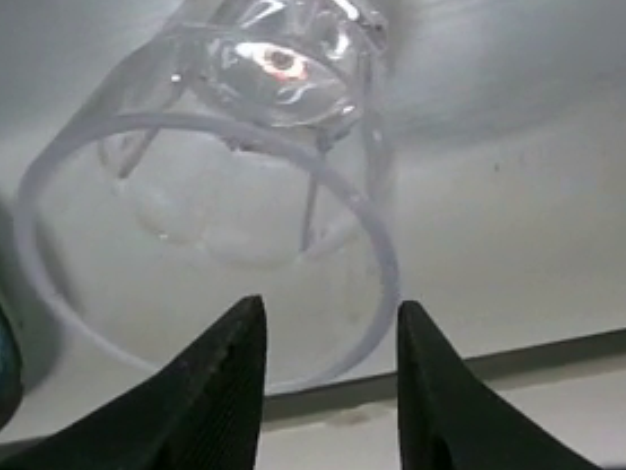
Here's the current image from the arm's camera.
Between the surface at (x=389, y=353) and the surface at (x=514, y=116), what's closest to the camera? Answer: The surface at (x=514, y=116).
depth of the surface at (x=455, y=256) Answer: About 23.3 cm.
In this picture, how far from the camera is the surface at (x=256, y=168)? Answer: About 22.3 cm.
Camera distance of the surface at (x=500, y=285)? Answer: About 23.8 cm.
